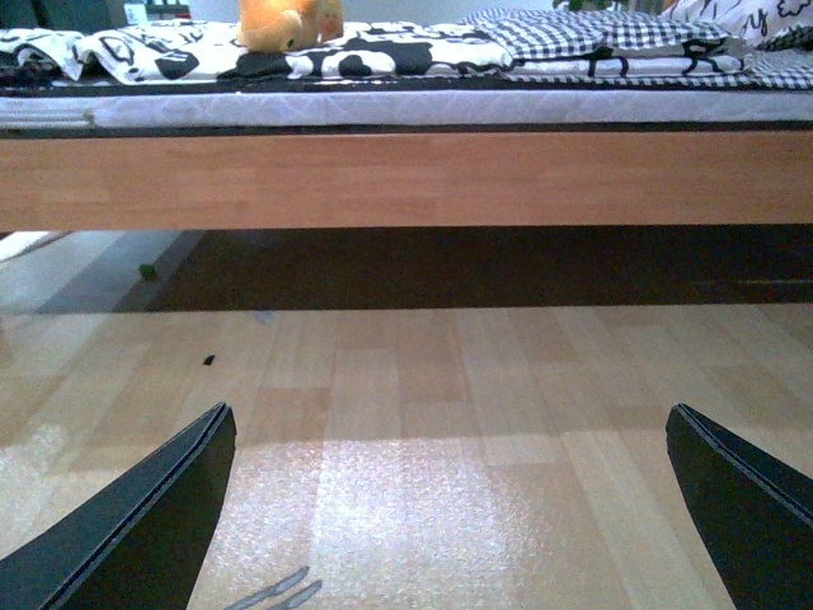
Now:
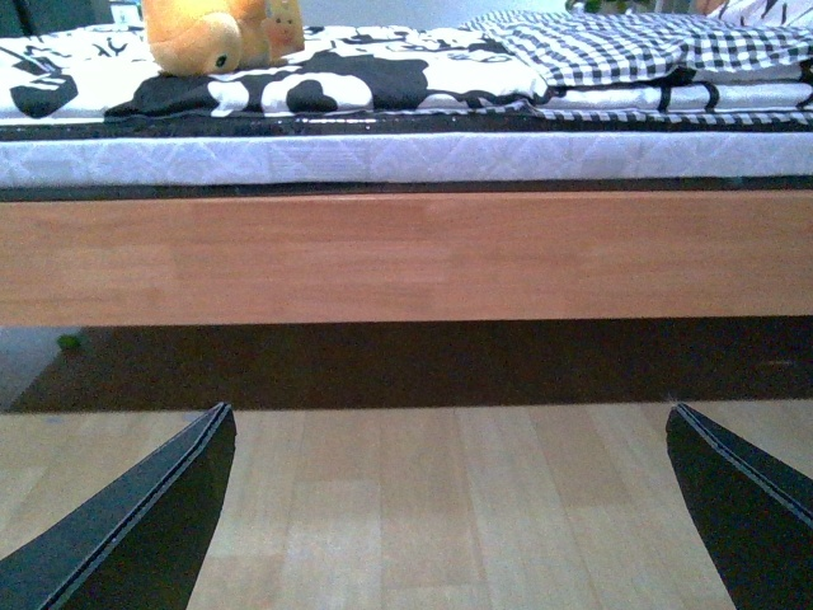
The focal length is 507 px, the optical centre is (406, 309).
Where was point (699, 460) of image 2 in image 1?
on the gripper
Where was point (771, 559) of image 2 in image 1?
on the gripper
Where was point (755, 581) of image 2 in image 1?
on the gripper
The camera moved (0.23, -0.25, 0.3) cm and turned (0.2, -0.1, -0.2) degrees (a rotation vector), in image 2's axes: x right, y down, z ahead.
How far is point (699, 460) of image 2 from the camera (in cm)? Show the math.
Same point in image 1: it moves with the camera, so can't triangulate
Depth ≈ 8.6 cm
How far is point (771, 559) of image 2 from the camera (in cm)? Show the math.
Same point in image 1: it moves with the camera, so can't triangulate
Depth ≈ 7.2 cm
